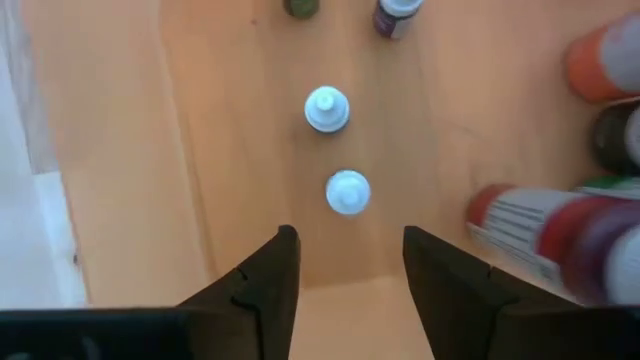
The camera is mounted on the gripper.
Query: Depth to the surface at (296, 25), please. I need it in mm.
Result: 161
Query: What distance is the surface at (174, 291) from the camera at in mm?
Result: 172
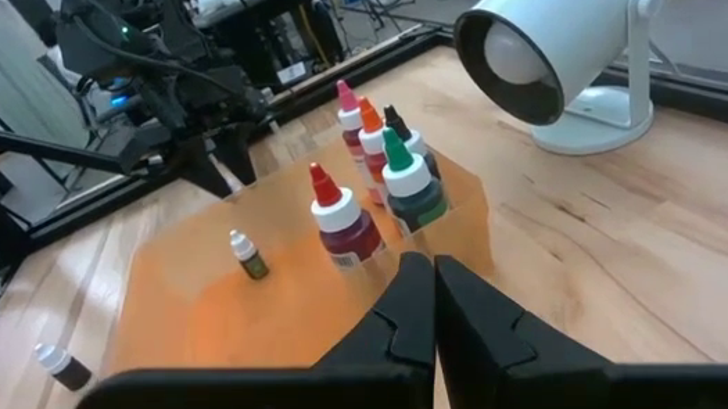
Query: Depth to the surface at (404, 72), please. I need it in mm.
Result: 712
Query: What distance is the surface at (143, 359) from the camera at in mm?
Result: 303
